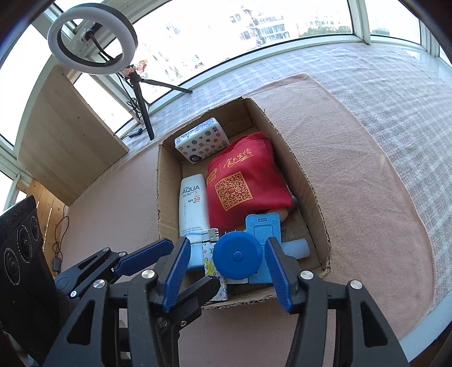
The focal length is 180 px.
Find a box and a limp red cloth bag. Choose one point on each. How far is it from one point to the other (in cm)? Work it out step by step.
Box: pixel (240, 117), depth ~ 26.8 cm
Limp red cloth bag: pixel (245, 182), depth ~ 19.0 cm
Difference across the image ~ 11.5 cm
Depth difference = 26.8 - 19.0 = 7.8 cm
Straight-line distance = sqrt(difference across the image**2 + depth difference**2) = sqrt(11.5**2 + 7.8**2) = 13.9 cm
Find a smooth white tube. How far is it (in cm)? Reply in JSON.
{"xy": [193, 216], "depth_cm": 22.1}
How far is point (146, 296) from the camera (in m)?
0.060
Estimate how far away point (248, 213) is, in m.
0.187
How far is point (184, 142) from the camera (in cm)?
25.2
